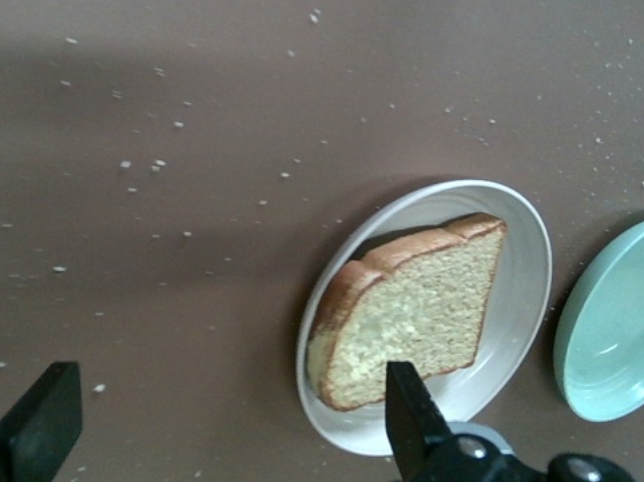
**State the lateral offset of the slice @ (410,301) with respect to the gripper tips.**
right: 0.094 metres

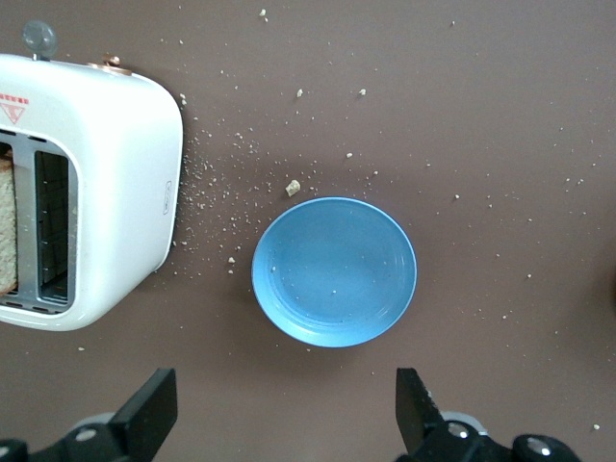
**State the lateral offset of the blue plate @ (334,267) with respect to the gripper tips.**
right: 0.039 metres

